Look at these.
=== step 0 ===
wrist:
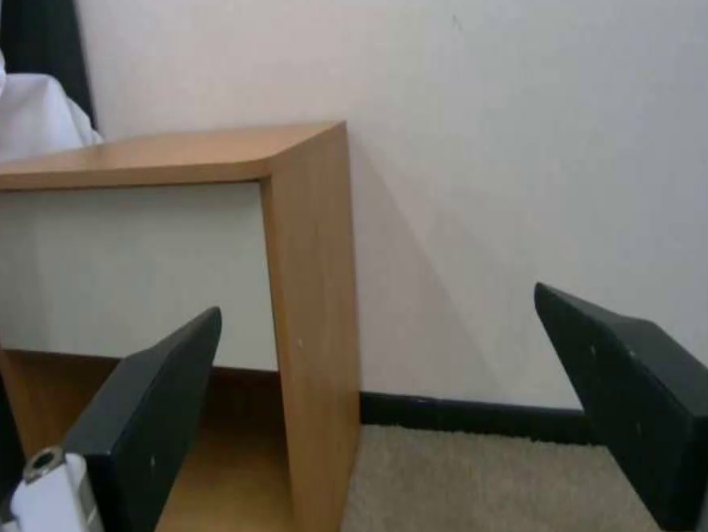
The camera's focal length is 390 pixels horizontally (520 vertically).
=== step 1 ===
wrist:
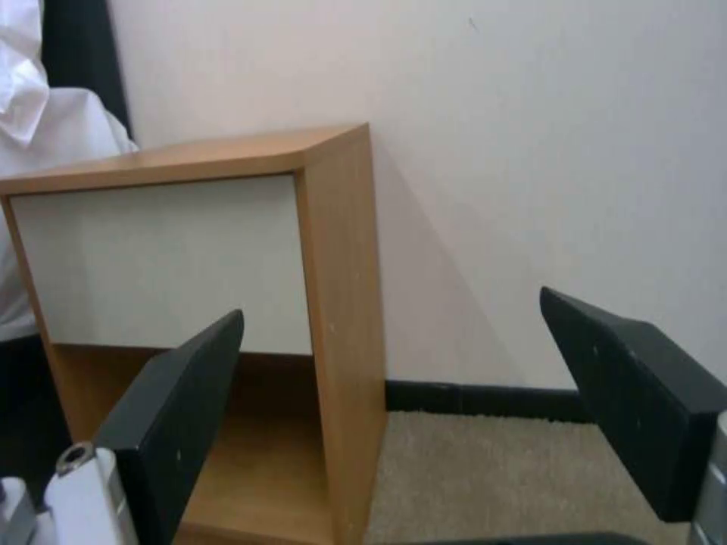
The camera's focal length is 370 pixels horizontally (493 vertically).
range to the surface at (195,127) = 0.710 m
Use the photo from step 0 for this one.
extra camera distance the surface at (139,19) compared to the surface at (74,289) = 0.246 m
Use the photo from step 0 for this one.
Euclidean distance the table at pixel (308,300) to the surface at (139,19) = 0.522 m
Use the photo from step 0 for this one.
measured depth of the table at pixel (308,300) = 0.457 m
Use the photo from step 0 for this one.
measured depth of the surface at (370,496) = 0.647 m
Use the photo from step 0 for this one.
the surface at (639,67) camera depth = 0.558 m
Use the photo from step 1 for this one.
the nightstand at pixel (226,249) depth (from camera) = 0.388 m
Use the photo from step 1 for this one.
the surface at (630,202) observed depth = 0.598 m
